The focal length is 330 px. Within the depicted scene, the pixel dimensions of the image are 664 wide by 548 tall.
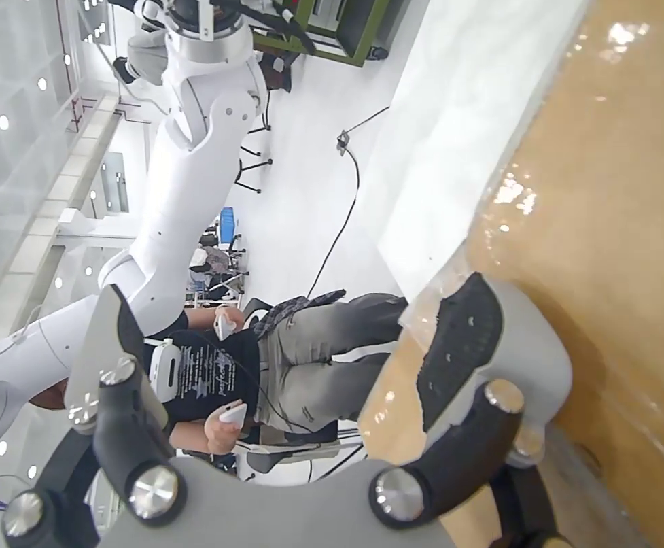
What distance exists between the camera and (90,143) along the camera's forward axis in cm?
505.5

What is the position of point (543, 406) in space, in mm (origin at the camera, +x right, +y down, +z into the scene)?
(49, 31, 81)

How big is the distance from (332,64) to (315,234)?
110.3 centimetres

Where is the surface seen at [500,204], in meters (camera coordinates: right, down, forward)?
(0.049, -0.020, 0.102)

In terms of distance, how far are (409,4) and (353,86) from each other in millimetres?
513

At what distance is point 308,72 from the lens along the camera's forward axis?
2.41 meters

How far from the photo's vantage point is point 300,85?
2.56 m

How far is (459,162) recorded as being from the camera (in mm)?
336

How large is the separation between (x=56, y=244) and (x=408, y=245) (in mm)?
5914

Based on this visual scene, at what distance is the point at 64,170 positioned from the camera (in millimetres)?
4822

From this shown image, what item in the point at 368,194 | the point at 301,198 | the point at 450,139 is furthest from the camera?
the point at 301,198

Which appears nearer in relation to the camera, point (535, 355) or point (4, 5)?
point (535, 355)

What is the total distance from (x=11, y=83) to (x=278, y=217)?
479.4cm

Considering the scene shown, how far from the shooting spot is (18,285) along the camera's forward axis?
3.72 metres

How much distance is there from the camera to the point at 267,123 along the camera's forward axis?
3398mm

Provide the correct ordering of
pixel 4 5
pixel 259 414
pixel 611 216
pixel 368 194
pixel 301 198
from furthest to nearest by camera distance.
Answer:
1. pixel 4 5
2. pixel 301 198
3. pixel 259 414
4. pixel 368 194
5. pixel 611 216

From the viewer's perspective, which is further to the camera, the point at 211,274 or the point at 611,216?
the point at 211,274

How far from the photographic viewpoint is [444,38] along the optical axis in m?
0.34

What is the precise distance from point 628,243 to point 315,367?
90.3cm

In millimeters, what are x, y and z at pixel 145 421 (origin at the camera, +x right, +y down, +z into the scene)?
(-45, 35, 71)

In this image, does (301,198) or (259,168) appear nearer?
(301,198)

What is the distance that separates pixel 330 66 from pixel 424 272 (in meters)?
2.17

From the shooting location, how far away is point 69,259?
4490 millimetres
